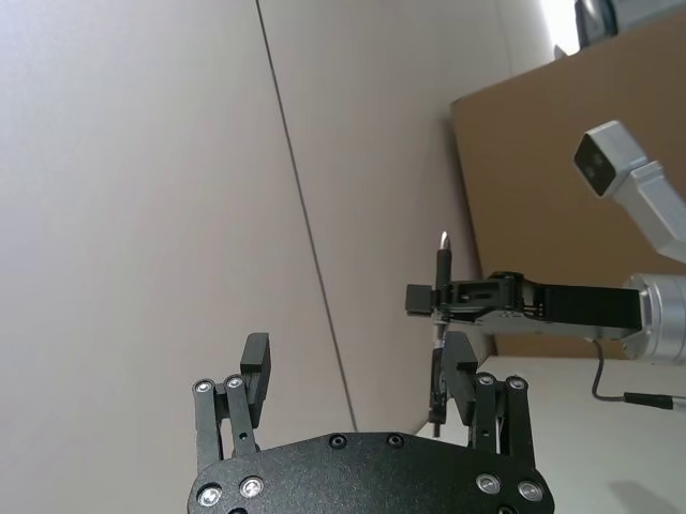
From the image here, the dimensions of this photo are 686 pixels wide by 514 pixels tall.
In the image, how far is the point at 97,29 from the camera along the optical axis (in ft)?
1.141

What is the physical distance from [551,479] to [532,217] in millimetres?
436

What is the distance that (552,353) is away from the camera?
2.566 feet

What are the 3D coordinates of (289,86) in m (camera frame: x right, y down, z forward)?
(-0.063, -0.211, 0.510)

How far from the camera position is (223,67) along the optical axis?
440mm

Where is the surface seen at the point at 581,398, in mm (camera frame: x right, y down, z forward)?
(355, 207, 620)

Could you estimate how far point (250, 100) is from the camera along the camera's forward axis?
464mm

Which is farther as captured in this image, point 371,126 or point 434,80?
point 434,80

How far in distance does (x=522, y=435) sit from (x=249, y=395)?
0.315ft

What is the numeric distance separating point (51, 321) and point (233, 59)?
1.030ft

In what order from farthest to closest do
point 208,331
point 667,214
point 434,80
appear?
point 434,80, point 208,331, point 667,214

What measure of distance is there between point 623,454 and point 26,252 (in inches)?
24.53

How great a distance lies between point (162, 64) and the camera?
0.389 metres

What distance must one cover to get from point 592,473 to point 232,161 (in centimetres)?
51.8

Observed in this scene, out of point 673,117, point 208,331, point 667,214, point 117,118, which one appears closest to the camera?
point 667,214

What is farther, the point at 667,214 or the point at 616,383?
the point at 616,383

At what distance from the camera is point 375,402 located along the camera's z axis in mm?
578

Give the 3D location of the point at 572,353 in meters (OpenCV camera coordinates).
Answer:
(0.420, 0.172, 0.760)

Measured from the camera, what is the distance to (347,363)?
543 mm

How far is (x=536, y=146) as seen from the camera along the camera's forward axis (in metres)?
0.715

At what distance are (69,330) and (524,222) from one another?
702mm

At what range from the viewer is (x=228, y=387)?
0.513ft

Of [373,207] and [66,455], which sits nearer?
[66,455]
